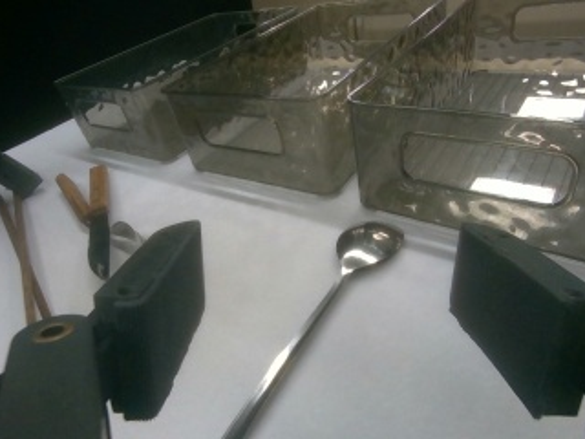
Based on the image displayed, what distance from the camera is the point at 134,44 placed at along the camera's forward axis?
0.645m

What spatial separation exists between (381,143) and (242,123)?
0.110m

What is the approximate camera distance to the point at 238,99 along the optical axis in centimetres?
27.5

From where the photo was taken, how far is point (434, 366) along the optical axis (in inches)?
6.97

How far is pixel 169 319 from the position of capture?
0.257ft

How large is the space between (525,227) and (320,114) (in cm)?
13.4

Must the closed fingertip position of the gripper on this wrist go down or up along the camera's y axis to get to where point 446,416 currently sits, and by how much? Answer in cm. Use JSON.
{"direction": "down", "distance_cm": 7.3}

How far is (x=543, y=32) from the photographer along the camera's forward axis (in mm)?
369

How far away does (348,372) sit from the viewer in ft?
0.600

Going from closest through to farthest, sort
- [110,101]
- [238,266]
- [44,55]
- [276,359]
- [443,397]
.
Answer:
[443,397]
[276,359]
[238,266]
[110,101]
[44,55]

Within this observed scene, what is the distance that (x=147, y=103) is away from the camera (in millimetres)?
354

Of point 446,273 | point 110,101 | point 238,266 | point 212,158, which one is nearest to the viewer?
point 446,273

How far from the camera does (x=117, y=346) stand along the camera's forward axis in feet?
0.226

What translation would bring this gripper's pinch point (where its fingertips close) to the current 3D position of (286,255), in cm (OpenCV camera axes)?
(-1.3, 1.6, 14.1)

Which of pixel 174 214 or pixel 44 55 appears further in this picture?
pixel 44 55

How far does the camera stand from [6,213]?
0.367 m

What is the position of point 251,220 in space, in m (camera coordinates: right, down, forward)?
(-0.030, 0.001, 0.290)

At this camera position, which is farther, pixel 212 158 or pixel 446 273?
pixel 212 158

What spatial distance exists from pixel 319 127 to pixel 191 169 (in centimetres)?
16.1

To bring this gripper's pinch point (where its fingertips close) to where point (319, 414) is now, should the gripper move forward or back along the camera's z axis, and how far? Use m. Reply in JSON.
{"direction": "forward", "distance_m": 0.057}

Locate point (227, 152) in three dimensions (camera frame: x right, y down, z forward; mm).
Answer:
(-53, -54, 323)

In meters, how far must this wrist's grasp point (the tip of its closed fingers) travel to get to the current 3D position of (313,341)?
0.103

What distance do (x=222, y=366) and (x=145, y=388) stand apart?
133 mm

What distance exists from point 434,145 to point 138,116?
26.2 centimetres

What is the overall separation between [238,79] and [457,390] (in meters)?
0.338

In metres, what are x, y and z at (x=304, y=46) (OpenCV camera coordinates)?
(0.015, -0.216, 0.496)
